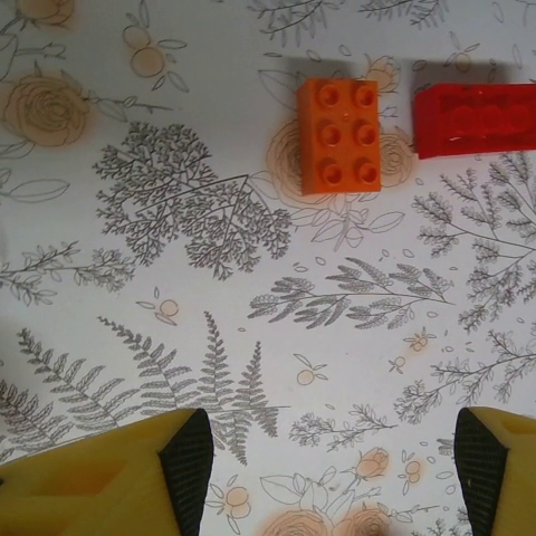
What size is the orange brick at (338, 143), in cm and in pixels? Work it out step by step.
Physical size: about 4.7 cm
Opposite edges: (336, 79), (341, 192)
Size in pixels = sqrt((341 - 336)^2 + (192 - 79)^2) = 113 px
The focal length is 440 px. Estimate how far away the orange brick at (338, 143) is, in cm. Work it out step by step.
Distance from the camera = focal length * physical size / size in pixels = 440 * 4.7 / 113 = 18.3 cm
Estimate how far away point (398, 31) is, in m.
0.21
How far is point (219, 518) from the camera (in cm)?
21.0
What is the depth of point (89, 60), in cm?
16.9
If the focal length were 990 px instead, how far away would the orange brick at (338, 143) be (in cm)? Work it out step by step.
Distance from the camera = focal length * physical size / size in pixels = 990 * 4.7 / 113 = 41.2 cm
